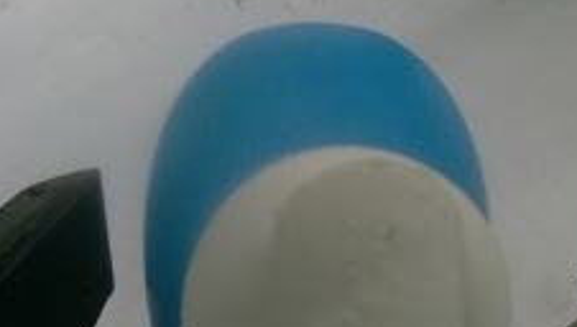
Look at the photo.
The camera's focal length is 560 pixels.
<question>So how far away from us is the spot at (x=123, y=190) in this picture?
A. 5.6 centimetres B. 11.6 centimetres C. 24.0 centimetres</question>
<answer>C</answer>
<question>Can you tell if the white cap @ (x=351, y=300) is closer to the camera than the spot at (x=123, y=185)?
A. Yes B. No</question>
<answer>A</answer>
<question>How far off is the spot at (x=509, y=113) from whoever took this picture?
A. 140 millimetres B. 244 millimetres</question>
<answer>B</answer>
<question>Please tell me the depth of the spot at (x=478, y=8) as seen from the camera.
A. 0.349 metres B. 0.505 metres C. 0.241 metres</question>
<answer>C</answer>
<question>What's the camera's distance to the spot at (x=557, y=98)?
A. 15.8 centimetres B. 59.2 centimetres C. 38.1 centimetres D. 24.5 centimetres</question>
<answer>D</answer>
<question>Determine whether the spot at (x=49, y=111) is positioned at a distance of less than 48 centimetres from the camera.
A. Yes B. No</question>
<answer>A</answer>
